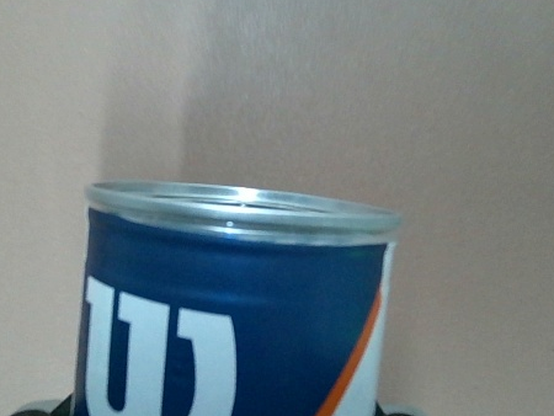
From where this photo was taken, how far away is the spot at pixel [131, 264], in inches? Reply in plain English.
From the lens, the spot at pixel [131, 264] is about 3.4 inches away.
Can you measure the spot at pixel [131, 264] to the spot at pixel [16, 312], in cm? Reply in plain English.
Measured point to point, the spot at pixel [131, 264] and the spot at pixel [16, 312] are 14.4 centimeters apart.
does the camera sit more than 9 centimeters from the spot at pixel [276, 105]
Yes.
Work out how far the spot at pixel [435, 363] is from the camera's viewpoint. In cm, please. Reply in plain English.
From the viewpoint of this photo, the spot at pixel [435, 363] is 20.4 centimeters away.
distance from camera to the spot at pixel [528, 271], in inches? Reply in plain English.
The spot at pixel [528, 271] appears at a camera distance of 8.0 inches.
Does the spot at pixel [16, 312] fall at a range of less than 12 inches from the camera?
Yes.
